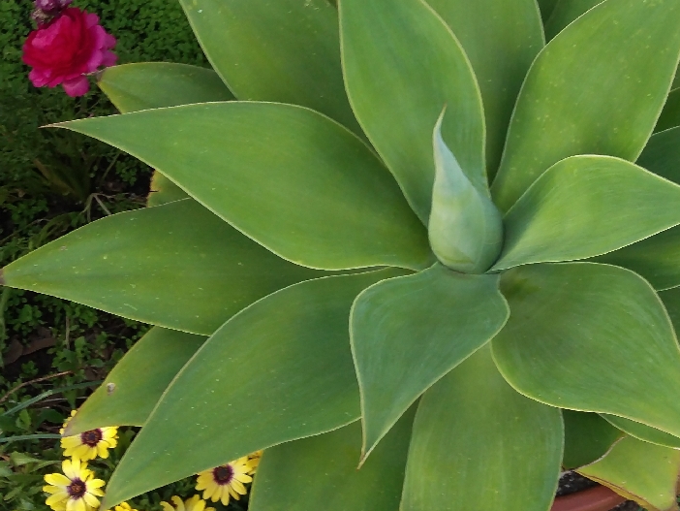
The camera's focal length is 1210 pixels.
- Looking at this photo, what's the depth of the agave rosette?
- It's roughly 34.3 inches from the lens.
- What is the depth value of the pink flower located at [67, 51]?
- 48.3 inches, roughly.
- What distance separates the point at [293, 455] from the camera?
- It's roughly 36.2 inches from the lens.
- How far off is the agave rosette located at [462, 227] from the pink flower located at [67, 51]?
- That's roughly 21.9 inches.
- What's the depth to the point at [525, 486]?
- Looks like 34.7 inches.
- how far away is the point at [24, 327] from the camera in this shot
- Depth: 57.8 inches.
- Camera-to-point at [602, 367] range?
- I'd estimate 33.1 inches.
